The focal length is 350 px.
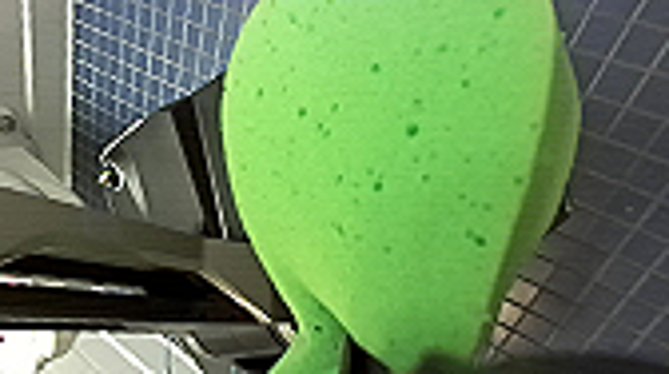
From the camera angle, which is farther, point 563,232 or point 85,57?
point 85,57

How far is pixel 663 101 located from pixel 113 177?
839 mm

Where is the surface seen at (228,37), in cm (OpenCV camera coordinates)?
(-21.0, -33.4, 75.9)

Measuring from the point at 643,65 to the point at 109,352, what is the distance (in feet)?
4.545

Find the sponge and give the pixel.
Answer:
(400,173)

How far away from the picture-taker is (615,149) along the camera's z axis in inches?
20.38

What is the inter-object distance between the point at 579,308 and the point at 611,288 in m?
0.060

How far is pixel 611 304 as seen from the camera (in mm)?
573

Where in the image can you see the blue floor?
(627, 105)

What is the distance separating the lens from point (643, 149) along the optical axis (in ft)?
1.650

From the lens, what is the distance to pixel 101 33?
0.932m

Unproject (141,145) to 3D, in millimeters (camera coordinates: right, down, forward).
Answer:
(-296, -72, 558)

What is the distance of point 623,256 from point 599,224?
63 mm

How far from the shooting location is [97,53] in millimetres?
958

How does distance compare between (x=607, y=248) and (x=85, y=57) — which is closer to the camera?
(x=607, y=248)

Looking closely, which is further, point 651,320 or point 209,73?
point 209,73

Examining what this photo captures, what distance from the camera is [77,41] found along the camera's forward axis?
0.983m

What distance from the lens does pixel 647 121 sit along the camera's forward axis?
493mm

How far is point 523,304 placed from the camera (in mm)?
630
